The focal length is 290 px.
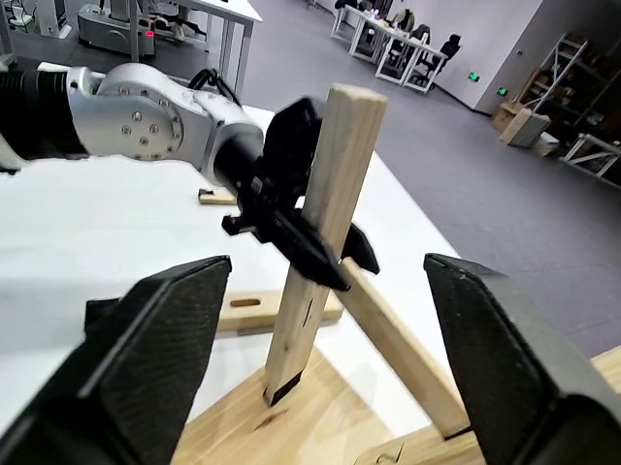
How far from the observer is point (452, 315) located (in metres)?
0.08

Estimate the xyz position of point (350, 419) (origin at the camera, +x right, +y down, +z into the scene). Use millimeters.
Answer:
(27, 151, 259)

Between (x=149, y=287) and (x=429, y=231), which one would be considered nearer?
(x=149, y=287)

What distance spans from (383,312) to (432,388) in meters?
0.05

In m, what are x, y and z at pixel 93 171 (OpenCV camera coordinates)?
(-0.321, -0.108, 0.419)

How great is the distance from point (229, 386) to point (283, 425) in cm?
6.5

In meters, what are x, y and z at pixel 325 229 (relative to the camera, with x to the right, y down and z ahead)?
(0.004, -0.012, 0.180)

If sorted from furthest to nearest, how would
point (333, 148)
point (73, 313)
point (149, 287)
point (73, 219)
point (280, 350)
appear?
point (73, 219) → point (73, 313) → point (280, 350) → point (333, 148) → point (149, 287)

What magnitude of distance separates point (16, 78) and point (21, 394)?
0.743 feet

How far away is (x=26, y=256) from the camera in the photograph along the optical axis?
0.981ft

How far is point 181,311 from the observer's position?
7.2cm

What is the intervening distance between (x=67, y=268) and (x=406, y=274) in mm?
435

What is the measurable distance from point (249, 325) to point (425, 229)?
1.388 feet

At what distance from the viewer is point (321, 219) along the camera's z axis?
0.575ft

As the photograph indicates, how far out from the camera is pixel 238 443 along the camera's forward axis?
0.723 feet

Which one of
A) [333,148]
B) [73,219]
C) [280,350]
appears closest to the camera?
[333,148]

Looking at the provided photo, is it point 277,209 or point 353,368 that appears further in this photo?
point 353,368

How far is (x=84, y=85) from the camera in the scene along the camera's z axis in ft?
0.67

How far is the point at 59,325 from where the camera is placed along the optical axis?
26.3cm

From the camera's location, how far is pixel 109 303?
271mm

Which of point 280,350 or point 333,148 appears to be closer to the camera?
point 333,148

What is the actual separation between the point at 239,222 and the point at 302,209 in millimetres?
46

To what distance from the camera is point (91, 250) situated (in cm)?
32.8
